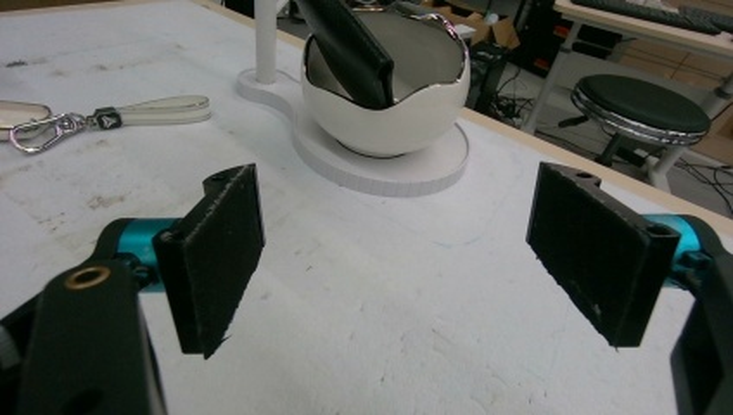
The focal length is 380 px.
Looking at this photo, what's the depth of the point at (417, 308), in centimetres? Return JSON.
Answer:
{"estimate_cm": 22.3}
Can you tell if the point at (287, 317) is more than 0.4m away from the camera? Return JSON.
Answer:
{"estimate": false}
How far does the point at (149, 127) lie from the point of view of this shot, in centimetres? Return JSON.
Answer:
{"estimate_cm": 32.4}
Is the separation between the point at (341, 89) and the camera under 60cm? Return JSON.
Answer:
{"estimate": true}
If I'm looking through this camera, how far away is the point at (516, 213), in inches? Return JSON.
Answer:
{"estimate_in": 12.1}
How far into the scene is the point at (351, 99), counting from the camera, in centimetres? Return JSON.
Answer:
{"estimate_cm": 28.1}
